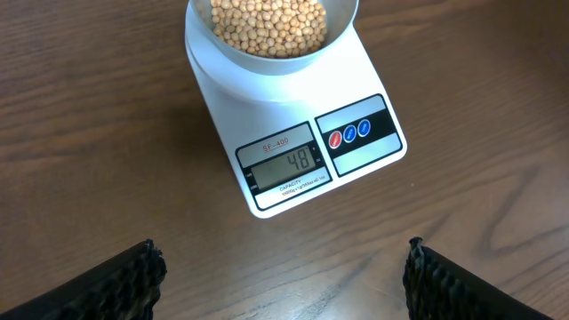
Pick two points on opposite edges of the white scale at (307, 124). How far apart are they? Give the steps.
Physical size ≈ 15.1 cm
Edge pixels: (212, 118), (366, 54)
Size in the image = √((366 − 212)² + (118 − 54)²) = 167 px
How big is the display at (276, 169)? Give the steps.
Physical size ≈ 5.1 cm
Edge pixels: (255, 179), (311, 155)
Size in the image = √((311 − 255)² + (179 − 155)²) = 61 px
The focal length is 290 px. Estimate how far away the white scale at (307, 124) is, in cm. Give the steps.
Distance = focal length × physical size / size in the image = 290 × 15.1 / 167 = 26.2 cm
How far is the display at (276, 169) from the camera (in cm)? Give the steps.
Distance = focal length × physical size / size in the image = 290 × 5.1 / 61 = 24.2 cm
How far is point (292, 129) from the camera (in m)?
0.246
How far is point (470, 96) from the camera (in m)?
0.296
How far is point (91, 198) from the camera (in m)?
0.234
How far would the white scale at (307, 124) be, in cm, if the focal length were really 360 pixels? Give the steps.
Distance = focal length × physical size / size in the image = 360 × 15.1 / 167 = 32.6 cm
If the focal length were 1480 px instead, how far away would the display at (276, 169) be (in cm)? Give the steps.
Distance = focal length × physical size / size in the image = 1480 × 5.1 / 61 = 123.7 cm
